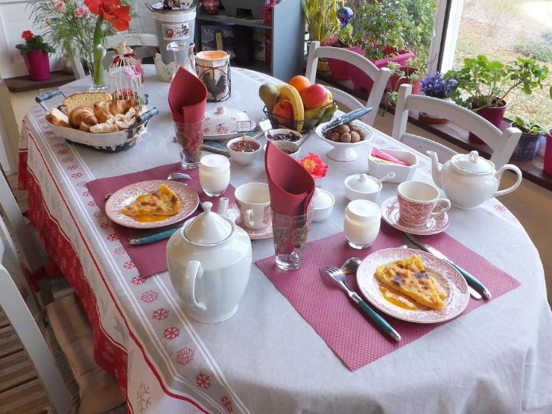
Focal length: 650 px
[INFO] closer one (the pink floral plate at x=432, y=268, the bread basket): The pink floral plate.
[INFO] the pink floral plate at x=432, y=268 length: 7.9 inches.
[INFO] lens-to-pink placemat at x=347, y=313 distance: 42.5 inches.
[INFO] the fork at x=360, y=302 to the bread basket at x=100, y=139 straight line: 31.5 inches.
